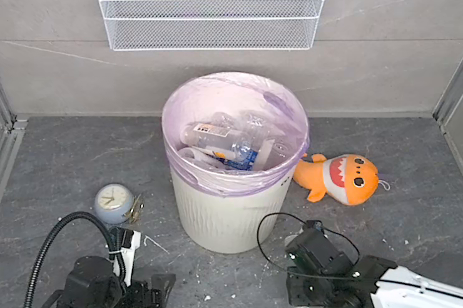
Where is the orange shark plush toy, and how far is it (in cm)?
(347, 180), 99.9 cm
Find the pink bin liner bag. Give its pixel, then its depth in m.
(226, 134), 0.849 m
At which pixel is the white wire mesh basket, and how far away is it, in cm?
(166, 14), 95.2 cm
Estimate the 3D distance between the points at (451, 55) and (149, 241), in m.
0.846
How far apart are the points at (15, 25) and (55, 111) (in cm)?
27.3
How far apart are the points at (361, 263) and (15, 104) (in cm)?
98.0
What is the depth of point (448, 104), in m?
1.214
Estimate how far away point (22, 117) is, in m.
1.251
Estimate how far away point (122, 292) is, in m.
0.733
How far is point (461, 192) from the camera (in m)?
1.081
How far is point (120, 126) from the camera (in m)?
1.210
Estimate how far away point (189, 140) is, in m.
0.927
